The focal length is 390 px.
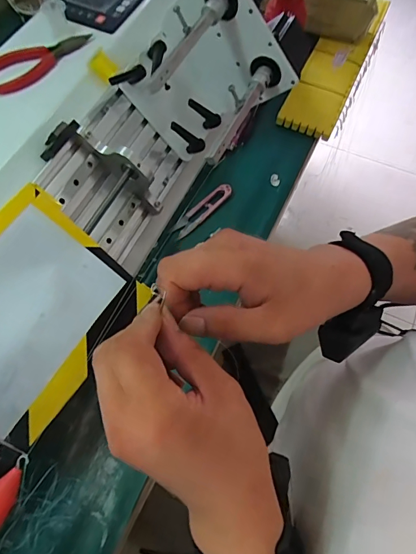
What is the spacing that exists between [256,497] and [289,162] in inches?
17.28

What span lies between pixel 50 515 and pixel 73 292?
0.684ft

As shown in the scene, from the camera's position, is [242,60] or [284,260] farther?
[242,60]

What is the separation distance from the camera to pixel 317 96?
0.62 meters

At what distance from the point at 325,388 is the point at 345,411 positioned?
0.186 feet

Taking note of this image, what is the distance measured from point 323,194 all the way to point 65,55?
1287mm

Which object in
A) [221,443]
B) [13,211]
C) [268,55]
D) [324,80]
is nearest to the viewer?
[221,443]

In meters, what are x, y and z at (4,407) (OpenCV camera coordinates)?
(-0.164, 0.105, 0.312)

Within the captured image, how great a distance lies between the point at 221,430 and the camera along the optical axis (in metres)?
0.23

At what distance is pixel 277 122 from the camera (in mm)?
591

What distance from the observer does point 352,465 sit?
29.1cm

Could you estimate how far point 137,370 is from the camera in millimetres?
214

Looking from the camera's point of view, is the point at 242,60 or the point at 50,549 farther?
the point at 242,60

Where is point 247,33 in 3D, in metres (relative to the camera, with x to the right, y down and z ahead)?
(0.041, -0.258, 0.426)

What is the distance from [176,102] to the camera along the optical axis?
0.49 meters

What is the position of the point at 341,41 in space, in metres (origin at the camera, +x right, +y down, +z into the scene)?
(0.217, -0.384, 0.660)

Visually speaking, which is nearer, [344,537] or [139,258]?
[344,537]

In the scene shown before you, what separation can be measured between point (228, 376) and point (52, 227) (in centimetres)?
20.5

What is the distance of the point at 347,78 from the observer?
24.73 inches

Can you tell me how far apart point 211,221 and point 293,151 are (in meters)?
0.17

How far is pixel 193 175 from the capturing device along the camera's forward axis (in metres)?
0.50

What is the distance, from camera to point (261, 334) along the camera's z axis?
10.47 inches

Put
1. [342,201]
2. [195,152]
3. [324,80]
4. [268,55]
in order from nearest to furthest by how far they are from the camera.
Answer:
[268,55] < [195,152] < [324,80] < [342,201]
